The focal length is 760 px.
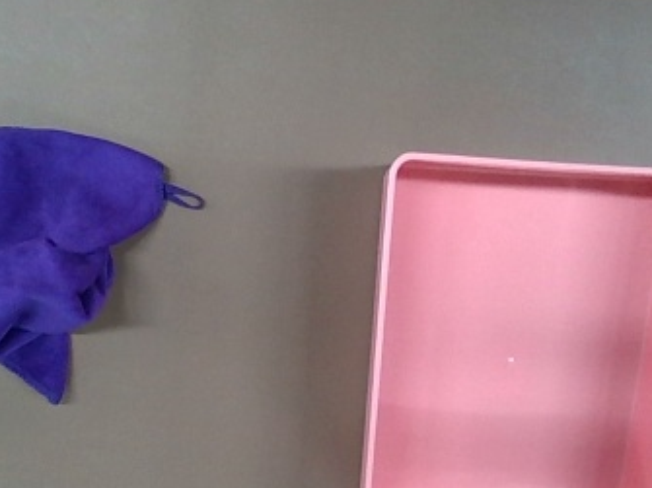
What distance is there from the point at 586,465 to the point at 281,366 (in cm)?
27.0

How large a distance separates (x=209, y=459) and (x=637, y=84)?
444mm

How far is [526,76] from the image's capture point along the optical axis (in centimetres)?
57.7

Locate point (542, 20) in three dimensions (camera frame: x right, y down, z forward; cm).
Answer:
(15.8, -16.2, 57.2)

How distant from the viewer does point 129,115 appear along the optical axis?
0.567m

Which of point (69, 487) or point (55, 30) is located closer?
point (55, 30)

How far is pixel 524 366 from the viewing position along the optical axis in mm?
605

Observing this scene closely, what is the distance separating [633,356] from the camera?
60.9cm

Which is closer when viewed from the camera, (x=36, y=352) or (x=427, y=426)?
(x=36, y=352)

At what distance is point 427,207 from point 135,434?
296 mm

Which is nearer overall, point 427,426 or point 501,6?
point 501,6

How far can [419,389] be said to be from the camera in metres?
0.604

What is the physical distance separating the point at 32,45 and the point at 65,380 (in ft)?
0.833

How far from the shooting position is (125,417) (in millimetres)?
596

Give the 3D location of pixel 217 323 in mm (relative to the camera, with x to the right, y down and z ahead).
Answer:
(-86, 64, 590)

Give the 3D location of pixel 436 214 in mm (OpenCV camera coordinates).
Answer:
(85, -21, 586)

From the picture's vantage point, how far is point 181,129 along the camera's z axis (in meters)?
0.570

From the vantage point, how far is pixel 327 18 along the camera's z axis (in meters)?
0.565

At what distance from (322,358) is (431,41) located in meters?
0.254

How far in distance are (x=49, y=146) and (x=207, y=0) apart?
157mm

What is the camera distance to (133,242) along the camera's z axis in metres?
0.579
